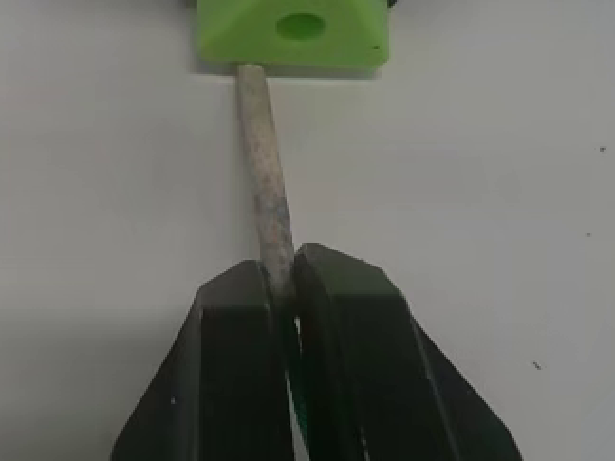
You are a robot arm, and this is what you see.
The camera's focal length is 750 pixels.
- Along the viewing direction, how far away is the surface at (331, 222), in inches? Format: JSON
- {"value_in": 4.7}
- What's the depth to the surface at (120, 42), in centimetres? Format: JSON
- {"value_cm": 12.4}
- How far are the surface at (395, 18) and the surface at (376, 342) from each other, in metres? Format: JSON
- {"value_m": 0.075}
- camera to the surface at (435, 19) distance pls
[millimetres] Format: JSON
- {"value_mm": 132}
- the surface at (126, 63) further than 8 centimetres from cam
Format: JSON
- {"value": true}
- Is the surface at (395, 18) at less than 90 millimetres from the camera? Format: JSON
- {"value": false}
